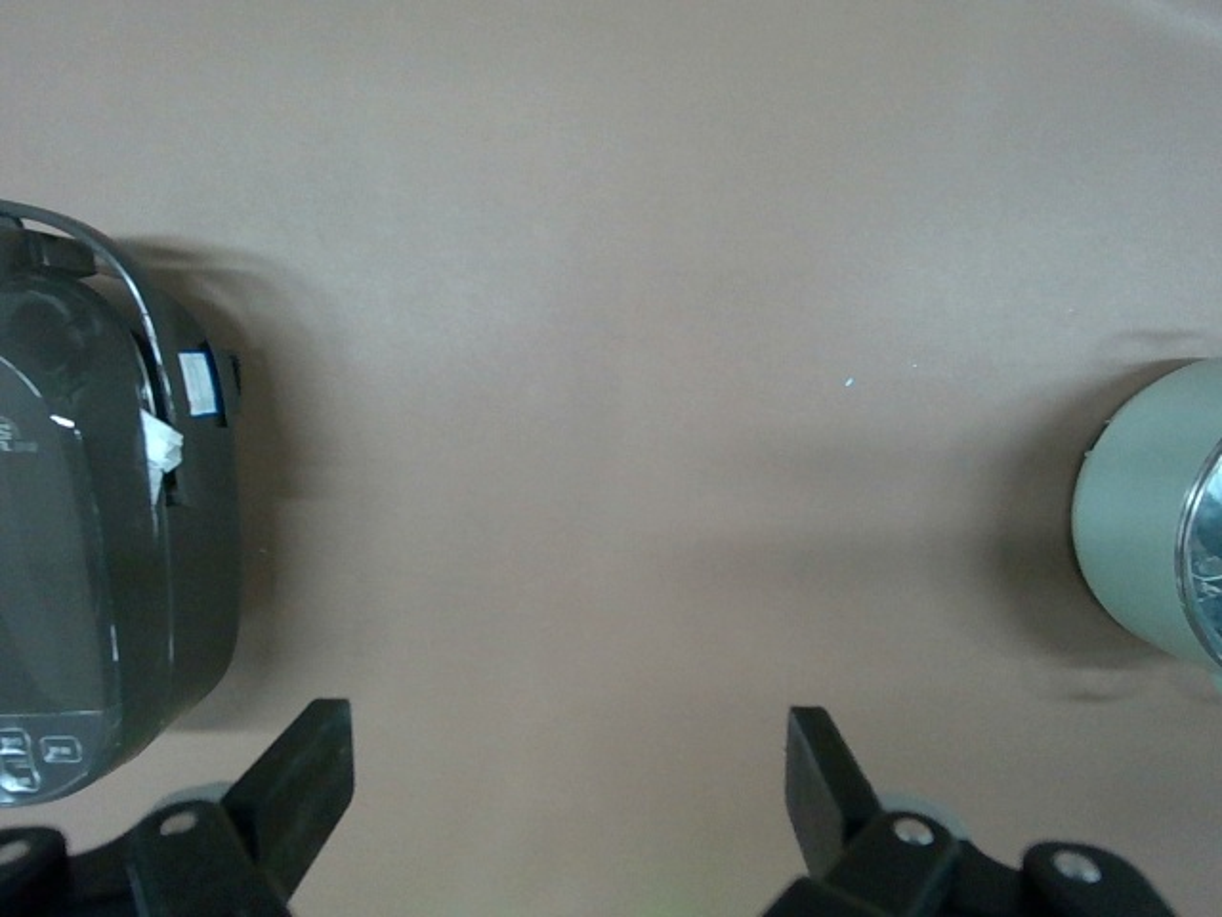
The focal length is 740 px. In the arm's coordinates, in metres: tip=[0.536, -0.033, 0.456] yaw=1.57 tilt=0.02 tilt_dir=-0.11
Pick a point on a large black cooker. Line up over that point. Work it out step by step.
Large black cooker: pixel (96, 554)
Where the gripper would land: (606, 481)
Gap right in the picture ≈ -0.301 m
Gap up in the picture ≈ -0.013 m
Picture right, in the arm's axes = (cos(yaw), sin(yaw)) = (cos(1.57), sin(1.57)) = (0.001, 1.000)
Picture up, in the arm's axes = (-sin(yaw), cos(yaw)) = (-1.000, 0.001)
Move = gap right · picture right + gap up · picture up = -0.301 · (0.001, 1.000) + (-0.013) · (-1.000, 0.001) = (0.013, -0.301) m
Target = tip + move = (0.536, -0.033) + (0.013, -0.301) = (0.549, -0.334) m
Length of the move = √(0.013² + (-0.301)²) = 0.301 m
Lined up before the move (within 0.02 m)? 0.301 ≥ 0.02, so no
